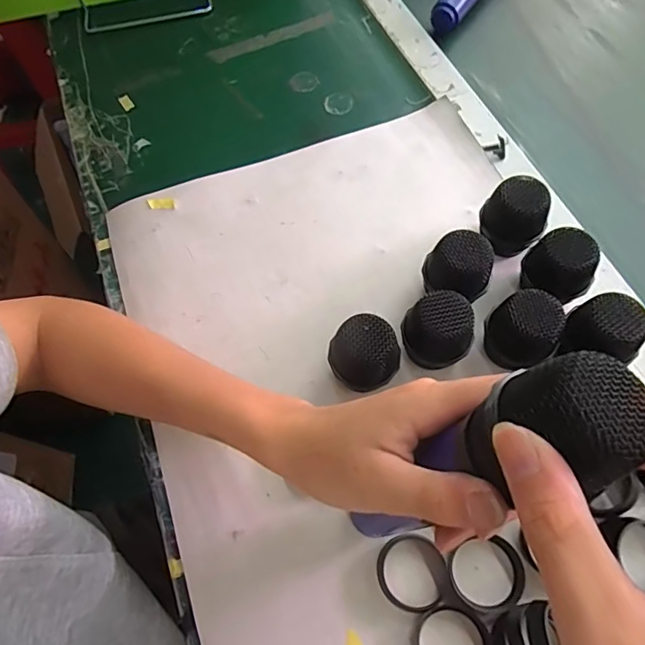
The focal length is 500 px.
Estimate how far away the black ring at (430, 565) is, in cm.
31.1
